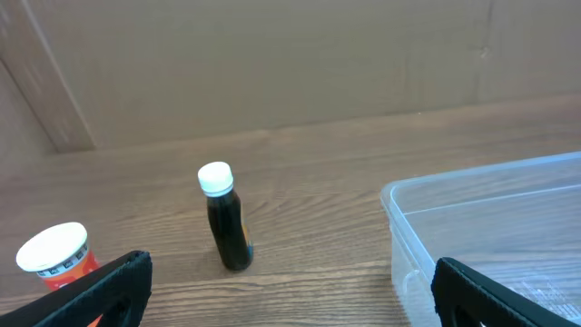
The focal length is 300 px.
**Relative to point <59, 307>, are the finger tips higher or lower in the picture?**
higher

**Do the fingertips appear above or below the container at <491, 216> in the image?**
below

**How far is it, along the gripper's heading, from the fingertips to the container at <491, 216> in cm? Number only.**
15.6

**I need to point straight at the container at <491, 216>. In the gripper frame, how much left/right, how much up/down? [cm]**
right 18.9, down 9.3

